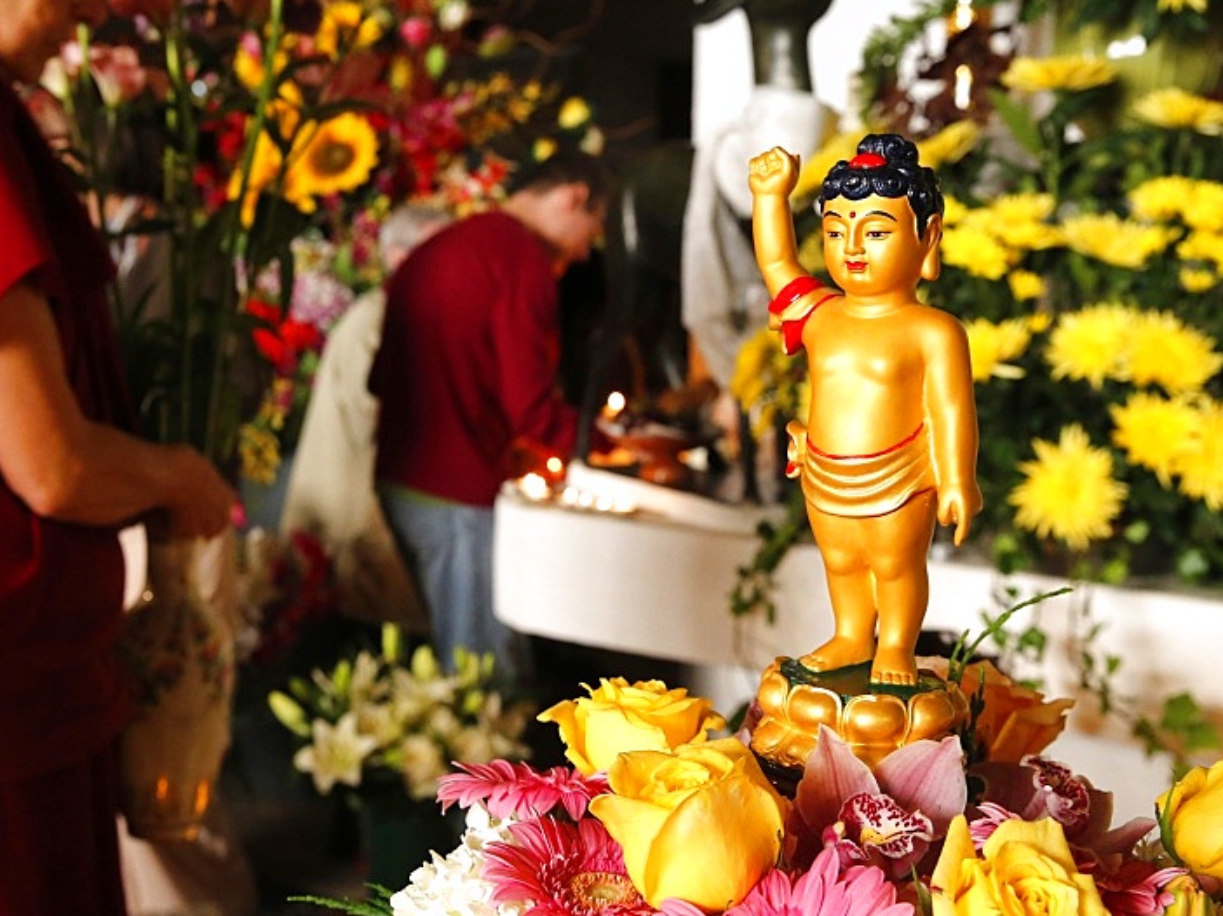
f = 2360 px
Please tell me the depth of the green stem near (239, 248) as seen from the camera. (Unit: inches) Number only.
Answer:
99.5
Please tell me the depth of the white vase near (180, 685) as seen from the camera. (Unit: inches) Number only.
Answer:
96.5
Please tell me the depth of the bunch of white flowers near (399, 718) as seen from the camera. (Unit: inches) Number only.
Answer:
121.8
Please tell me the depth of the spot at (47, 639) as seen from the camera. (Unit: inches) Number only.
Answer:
85.3
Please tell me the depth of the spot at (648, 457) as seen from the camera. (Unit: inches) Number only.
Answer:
108.1
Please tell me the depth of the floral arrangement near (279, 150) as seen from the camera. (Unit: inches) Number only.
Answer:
97.7
